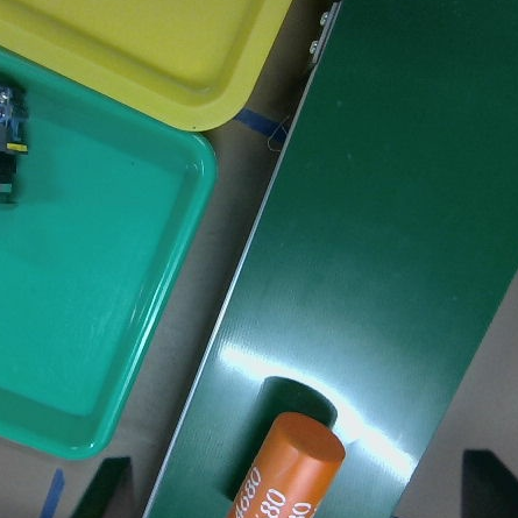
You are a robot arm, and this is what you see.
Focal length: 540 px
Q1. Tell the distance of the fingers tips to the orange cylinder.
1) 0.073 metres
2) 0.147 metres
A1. 2)

